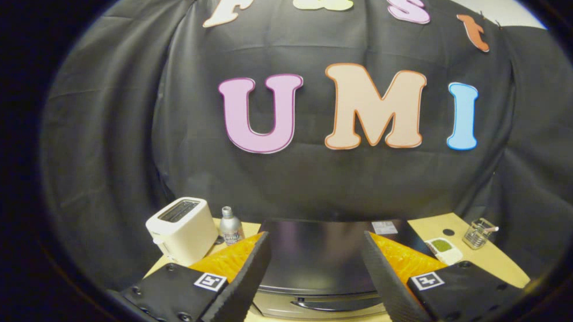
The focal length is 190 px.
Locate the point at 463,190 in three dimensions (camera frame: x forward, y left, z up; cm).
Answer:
(55.9, -76.8, -15.7)

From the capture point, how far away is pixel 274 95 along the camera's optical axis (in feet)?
1.971

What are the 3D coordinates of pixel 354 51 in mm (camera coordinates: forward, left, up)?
(501, -206, 422)

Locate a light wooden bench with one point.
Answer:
[485,259]

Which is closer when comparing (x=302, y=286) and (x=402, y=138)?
(x=302, y=286)

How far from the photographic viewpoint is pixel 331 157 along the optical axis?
2.065ft

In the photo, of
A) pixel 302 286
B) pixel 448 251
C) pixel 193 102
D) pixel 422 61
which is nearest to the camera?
pixel 302 286

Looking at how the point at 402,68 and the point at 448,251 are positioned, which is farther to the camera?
the point at 402,68

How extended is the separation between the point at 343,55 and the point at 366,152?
389 millimetres

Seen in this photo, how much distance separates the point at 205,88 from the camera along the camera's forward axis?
638 millimetres

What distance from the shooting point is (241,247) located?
0.385ft

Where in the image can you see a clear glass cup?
(478,233)

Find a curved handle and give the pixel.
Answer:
[332,304]

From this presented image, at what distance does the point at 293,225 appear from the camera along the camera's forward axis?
0.389 m

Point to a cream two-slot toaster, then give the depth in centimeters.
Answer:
(181, 230), 39.4 centimeters

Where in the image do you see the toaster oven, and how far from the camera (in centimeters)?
(321, 259), 27.3 centimeters

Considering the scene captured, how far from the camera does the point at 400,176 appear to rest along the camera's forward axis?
0.600 m

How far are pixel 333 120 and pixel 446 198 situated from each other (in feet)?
2.074

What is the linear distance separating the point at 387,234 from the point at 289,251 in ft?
0.642

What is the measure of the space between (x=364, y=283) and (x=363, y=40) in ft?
2.459

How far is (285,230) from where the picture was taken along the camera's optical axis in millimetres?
371

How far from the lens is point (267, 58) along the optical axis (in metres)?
0.564

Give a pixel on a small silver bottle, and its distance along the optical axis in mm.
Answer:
(230, 226), 451 mm
